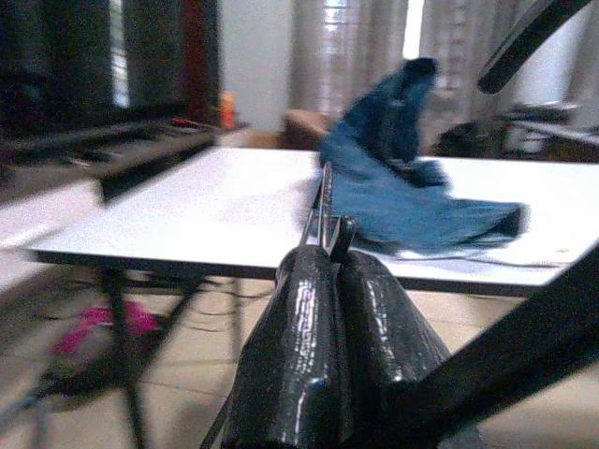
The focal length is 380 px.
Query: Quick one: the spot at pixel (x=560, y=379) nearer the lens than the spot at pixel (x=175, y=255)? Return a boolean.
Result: true
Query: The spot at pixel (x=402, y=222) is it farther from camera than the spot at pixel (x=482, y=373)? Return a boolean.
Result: true
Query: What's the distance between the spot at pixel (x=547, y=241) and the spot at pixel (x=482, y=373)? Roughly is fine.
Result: ~50 cm
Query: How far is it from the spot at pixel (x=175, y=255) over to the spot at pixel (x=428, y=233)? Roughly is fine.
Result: ~29 cm
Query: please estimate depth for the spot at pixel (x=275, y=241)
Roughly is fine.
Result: ~46 cm
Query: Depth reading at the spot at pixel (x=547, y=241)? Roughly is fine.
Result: ~48 cm
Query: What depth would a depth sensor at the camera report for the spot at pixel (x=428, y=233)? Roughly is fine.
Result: ~45 cm
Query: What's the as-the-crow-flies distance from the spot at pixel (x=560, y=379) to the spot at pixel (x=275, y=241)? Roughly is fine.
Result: ~41 cm
